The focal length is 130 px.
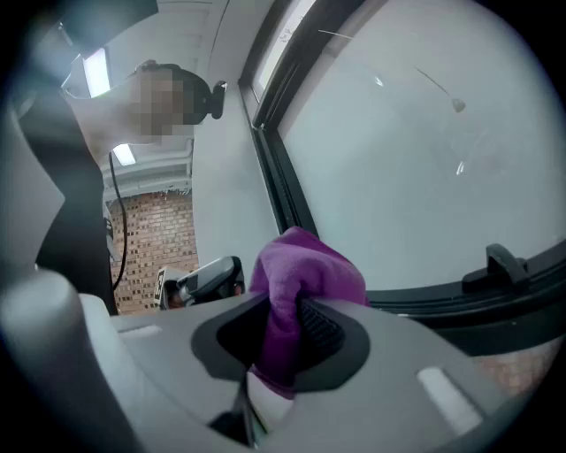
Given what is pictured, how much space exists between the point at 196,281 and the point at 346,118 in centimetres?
49.8

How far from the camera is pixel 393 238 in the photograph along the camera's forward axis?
0.258 m

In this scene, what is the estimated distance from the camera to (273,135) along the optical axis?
547mm

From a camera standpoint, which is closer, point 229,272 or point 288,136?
point 229,272

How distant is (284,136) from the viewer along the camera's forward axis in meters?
0.532

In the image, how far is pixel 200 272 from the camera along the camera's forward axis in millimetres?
161

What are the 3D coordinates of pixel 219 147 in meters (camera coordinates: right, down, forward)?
(-0.298, -0.360, 0.533)

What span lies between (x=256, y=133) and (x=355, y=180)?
0.553 meters

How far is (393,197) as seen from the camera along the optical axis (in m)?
0.249

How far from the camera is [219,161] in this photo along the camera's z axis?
509 millimetres

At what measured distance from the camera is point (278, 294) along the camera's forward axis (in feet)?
0.295

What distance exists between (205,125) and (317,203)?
706 millimetres

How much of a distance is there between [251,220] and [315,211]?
0.757 feet

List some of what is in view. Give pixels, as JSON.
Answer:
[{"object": "purple cloth", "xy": [305, 266]}, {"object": "latch", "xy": [504, 261]}]

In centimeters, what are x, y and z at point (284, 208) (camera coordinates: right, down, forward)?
(0.1, -6.0, 48.0)

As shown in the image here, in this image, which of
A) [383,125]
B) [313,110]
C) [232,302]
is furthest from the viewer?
[313,110]

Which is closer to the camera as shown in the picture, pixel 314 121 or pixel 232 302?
pixel 232 302

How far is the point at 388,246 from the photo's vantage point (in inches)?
10.57
